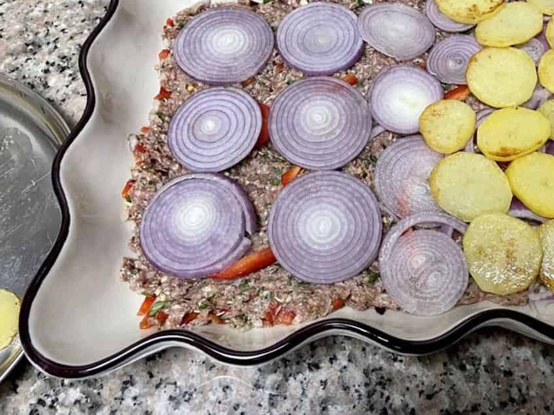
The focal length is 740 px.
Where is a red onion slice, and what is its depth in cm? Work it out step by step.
Location: (196, 225)
Endpoints: (142, 252), (249, 200)
Size in the image = √((249 - 142)² + (252 - 200)²) = 119 px
Actual size ≈ 7.2 cm
Distance from the camera = focal length × actual size / size in the image = 740 × 7.2 / 119 = 44.8 cm
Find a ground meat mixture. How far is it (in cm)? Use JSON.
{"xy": [262, 187], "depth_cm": 48.0}
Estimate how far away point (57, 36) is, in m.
0.568
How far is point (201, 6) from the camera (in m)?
0.540
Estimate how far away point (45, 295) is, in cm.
40.0
